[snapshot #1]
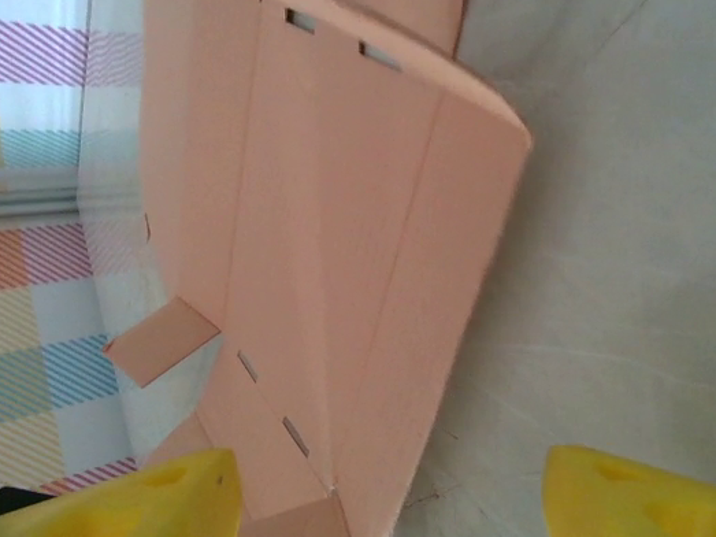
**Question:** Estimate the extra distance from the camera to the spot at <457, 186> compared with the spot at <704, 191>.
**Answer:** 0.045 meters

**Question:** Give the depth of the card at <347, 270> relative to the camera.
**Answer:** 0.177 meters

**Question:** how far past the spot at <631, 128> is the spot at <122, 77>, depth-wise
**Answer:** 0.322 meters

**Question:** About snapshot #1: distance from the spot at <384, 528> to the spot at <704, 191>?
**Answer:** 0.132 meters

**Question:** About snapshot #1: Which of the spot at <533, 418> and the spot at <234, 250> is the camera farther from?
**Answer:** the spot at <234, 250>

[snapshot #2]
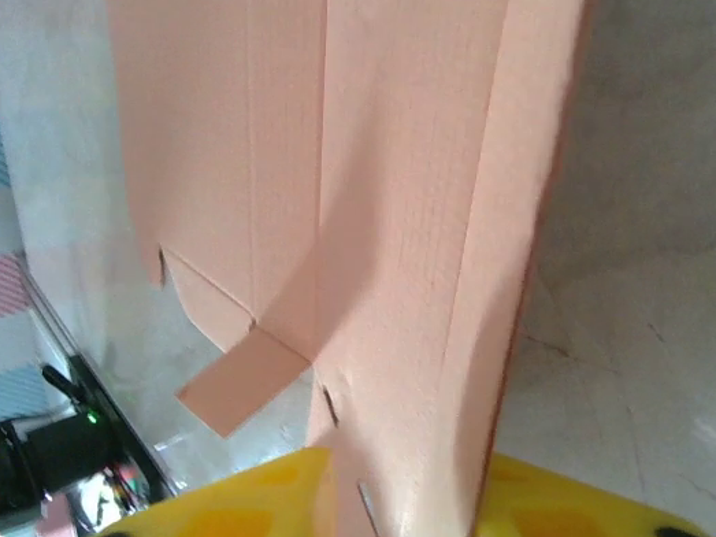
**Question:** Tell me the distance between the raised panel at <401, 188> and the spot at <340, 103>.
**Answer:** 0.035 meters

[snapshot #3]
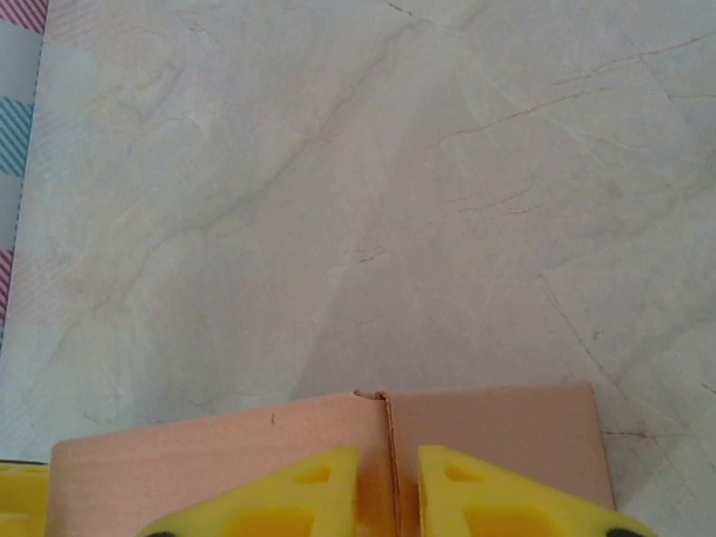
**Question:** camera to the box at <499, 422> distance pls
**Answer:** 0.120 meters

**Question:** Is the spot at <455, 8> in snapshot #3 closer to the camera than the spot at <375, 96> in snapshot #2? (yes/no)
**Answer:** no

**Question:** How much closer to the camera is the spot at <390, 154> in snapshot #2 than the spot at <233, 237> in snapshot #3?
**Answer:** 0.164 meters

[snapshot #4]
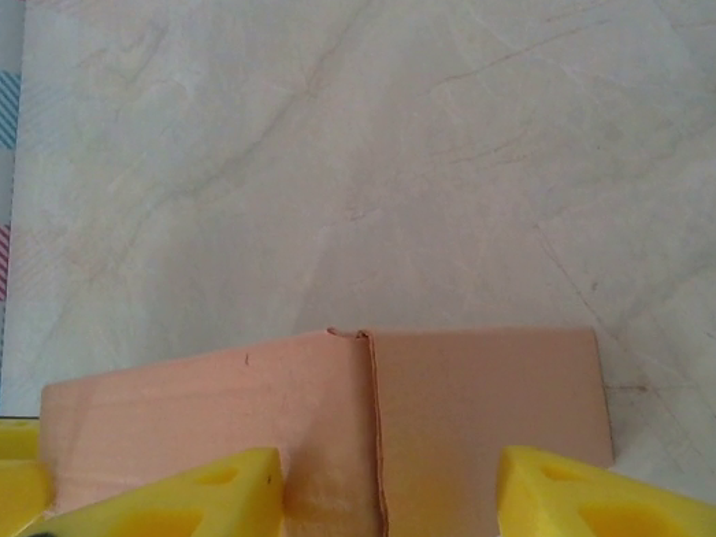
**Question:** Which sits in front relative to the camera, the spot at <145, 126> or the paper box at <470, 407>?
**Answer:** the paper box at <470, 407>

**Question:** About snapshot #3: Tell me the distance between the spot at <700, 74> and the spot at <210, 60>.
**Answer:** 0.289 meters

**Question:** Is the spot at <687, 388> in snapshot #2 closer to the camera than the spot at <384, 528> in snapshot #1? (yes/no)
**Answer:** yes

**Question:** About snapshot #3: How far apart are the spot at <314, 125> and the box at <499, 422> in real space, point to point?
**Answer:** 0.194 meters

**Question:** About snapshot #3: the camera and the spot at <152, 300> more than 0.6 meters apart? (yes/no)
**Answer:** no

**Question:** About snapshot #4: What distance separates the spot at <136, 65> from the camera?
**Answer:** 0.390 meters

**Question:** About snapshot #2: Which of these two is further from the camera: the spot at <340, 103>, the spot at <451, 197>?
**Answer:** the spot at <340, 103>

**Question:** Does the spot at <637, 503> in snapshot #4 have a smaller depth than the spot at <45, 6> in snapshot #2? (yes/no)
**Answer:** yes

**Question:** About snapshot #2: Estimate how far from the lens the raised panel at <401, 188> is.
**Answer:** 0.145 meters

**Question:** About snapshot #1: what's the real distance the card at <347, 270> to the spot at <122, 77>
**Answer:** 0.329 meters

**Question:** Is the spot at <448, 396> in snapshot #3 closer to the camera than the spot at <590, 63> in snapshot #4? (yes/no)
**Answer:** yes

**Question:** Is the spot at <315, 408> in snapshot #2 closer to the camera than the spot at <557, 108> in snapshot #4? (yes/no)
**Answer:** no

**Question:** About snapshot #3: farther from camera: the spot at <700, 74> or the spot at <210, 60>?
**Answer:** the spot at <210, 60>

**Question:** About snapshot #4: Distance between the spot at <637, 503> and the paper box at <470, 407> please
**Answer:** 0.037 meters

